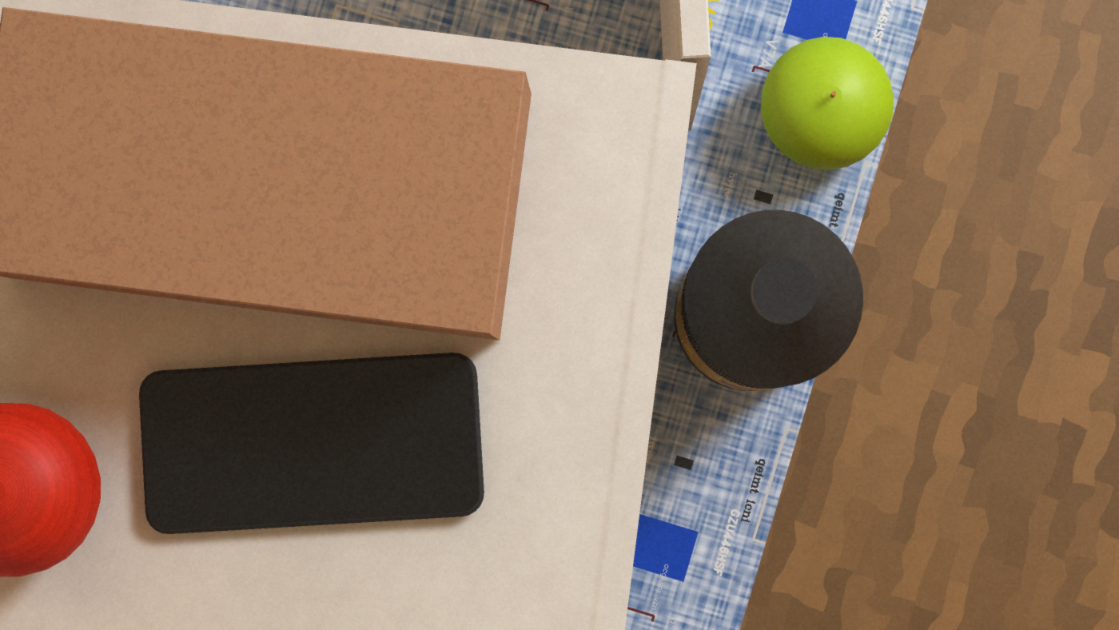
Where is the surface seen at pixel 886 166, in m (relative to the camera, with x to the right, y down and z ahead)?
(0.293, -0.133, 2.217)

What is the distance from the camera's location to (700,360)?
51.71 inches

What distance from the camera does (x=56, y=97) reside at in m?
1.080

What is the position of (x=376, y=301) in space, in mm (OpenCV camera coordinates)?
(-80, -6, 1074)

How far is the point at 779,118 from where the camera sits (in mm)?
1402

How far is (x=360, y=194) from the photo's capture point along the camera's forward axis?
1.076m

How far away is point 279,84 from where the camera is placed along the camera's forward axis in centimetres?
107.9

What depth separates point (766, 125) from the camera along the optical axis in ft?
4.652

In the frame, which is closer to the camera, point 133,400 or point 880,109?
point 133,400

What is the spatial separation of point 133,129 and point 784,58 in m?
0.461

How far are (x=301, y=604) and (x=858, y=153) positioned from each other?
45.0 cm

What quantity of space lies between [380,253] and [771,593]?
1.193m

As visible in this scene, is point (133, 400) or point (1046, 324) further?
point (1046, 324)

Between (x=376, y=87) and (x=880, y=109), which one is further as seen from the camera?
(x=880, y=109)

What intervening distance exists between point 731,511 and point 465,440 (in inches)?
13.66

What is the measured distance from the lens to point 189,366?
3.782 feet

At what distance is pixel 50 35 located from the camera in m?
1.082
